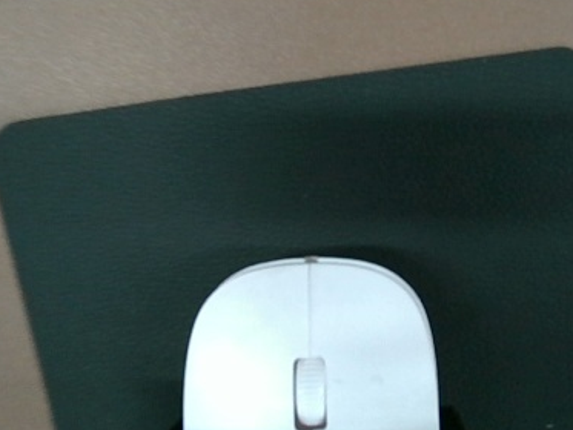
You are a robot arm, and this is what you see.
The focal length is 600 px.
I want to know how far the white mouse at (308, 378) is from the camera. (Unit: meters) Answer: Around 0.129m.
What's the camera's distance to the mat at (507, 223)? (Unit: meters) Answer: It's 0.159m away.
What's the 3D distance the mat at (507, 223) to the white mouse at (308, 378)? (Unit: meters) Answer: Around 0.072m.
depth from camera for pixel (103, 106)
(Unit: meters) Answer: Around 0.164m.
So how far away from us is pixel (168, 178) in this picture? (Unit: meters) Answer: I'd estimate 0.165m.
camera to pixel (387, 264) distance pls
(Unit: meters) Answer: I'd say 0.163m.
